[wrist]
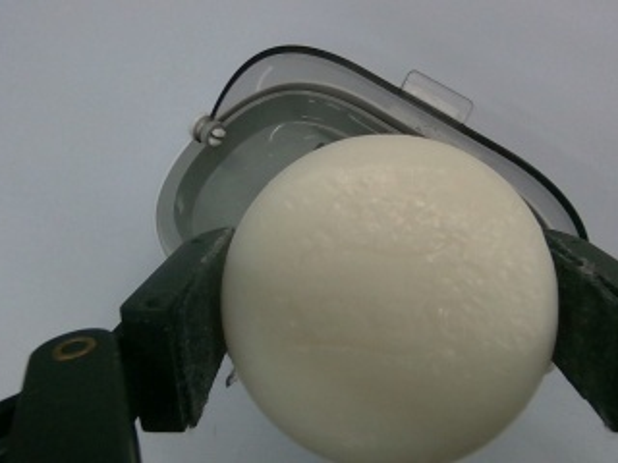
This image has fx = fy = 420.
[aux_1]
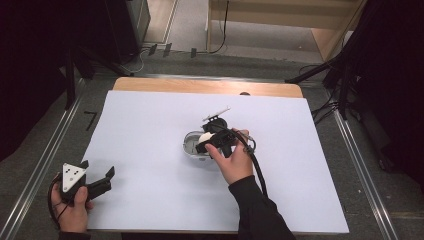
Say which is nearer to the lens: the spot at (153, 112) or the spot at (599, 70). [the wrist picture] The spot at (599, 70).
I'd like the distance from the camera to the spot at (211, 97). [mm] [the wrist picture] ~203 mm.
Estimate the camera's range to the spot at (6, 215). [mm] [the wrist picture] ~215 mm.
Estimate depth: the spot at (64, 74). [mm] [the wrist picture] ~225 mm.
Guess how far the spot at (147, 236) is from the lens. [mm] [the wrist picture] ~196 mm.
